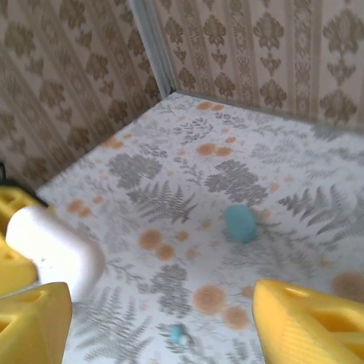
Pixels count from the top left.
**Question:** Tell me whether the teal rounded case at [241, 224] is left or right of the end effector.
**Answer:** right

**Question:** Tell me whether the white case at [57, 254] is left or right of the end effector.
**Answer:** left

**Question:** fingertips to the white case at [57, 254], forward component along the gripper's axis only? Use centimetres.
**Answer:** 5.4 centimetres

